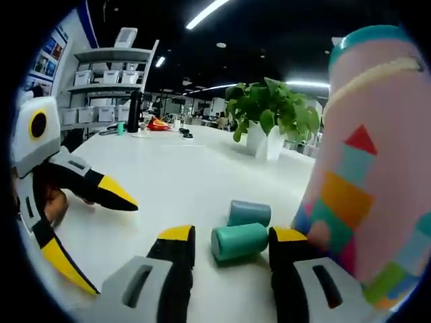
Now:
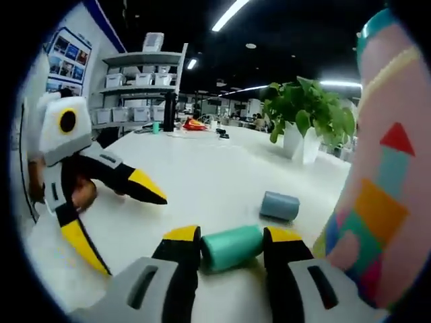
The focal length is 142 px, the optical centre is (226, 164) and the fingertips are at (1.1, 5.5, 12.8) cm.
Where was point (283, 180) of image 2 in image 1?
[248, 177]
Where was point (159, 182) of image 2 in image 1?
[127, 187]
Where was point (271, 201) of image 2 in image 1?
[240, 210]
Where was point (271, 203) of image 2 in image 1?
[239, 211]
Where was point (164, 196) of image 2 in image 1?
[134, 202]
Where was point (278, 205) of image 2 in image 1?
[247, 213]
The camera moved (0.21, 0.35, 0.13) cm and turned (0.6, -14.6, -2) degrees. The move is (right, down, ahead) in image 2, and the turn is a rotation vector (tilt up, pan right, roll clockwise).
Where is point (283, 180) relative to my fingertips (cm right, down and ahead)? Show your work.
Match in image 1: (248, 177)
Lens distortion: small
Without the rotation = (248, 177) rotated by (-0.6, 14.6, 2) degrees = (287, 181)
Disparity in x = 287 − 283 = 4 px, too small to triangulate
Depth by eye ≈ 27.9 cm
Right of the camera ≈ 11.9 cm
Down from the camera ≈ 3.4 cm
Offset = (right, down, depth) − fingertips = (11.9, 3.4, 27.9) − (1.1, 5.5, 12.8) = (10.8, -2.1, 15.1) cm
Between the fingers? no
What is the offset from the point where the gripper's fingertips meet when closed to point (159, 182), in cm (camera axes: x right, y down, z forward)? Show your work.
Match in image 1: (127, 187)
Lens distortion: too large to triangulate
Depth by eye ≈ 20.8 cm
Right of the camera ≈ -10.9 cm
Down from the camera ≈ 2.8 cm
Offset = (right, down, depth) − fingertips = (-10.9, 2.8, 20.8) − (1.1, 5.5, 12.8) = (-12.0, -2.7, 8.0) cm
Between the fingers? no
